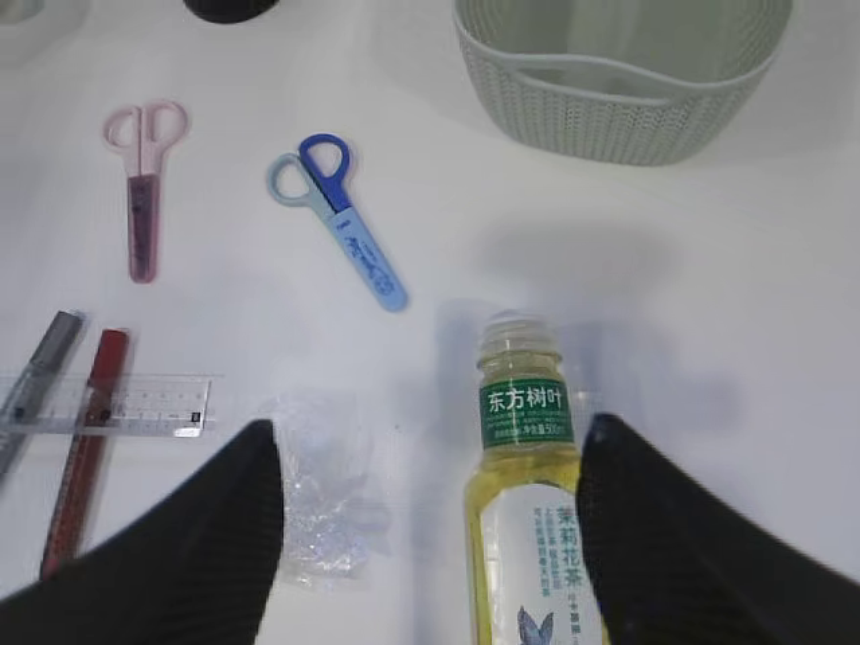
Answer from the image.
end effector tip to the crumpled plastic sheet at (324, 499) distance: 23.2cm.
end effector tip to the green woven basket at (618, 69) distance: 21.0cm.
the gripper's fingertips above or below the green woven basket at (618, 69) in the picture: Below.
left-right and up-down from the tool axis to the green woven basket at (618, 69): 8.3cm to the right and 4.5cm up.
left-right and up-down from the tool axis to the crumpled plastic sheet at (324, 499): 4.9cm to the left and 15.8cm down.
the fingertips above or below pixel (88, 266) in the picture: Below.
